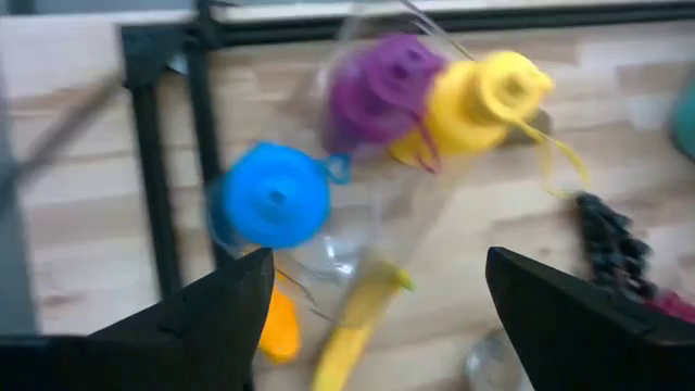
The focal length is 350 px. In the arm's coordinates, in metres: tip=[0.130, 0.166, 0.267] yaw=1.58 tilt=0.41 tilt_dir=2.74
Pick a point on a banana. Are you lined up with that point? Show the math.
Banana: pixel (353, 332)
Going straight down, the gripper lands at: (317, 222)
Offset right in the image ~ 0.036 m
Offset up in the image ~ -0.115 m
Image right, in the arm's axes = (cos(yaw), sin(yaw)) = (cos(1.58), sin(1.58)) = (-0.009, 1.000)
Image up, in the arm's axes = (-sin(yaw), cos(yaw)) = (-1.000, -0.009)
Move = offset right * image right + offset up * image up = 0.036 * (-0.009, 1.000) + (-0.115) * (-1.000, -0.009) = (0.115, 0.037) m
Target = tip + move = (0.130, 0.166) + (0.115, 0.037) = (0.245, 0.203) m
Distance to move = sqrt(0.115**2 + 0.037**2) = 0.121 m
Lined up (within 0.02 m)? 0.121 >= 0.02, so no
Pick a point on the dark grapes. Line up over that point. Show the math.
Dark grapes: pixel (610, 249)
Going straight down, the gripper lands at: (317, 222)
Offset right in the image ~ 0.353 m
Offset up in the image ~ -0.035 m
Image right, in the arm's axes = (cos(yaw), sin(yaw)) = (cos(1.58), sin(1.58)) = (-0.009, 1.000)
Image up, in the arm's axes = (-sin(yaw), cos(yaw)) = (-1.000, -0.009)
Move = offset right * image right + offset up * image up = 0.353 * (-0.009, 1.000) + (-0.035) * (-1.000, -0.009) = (0.032, 0.353) m
Target = tip + move = (0.130, 0.166) + (0.032, 0.353) = (0.162, 0.519) m
Distance to move = sqrt(0.032**2 + 0.353**2) = 0.354 m
Lined up already (within 0.02 m)? 0.354 >= 0.02, so no
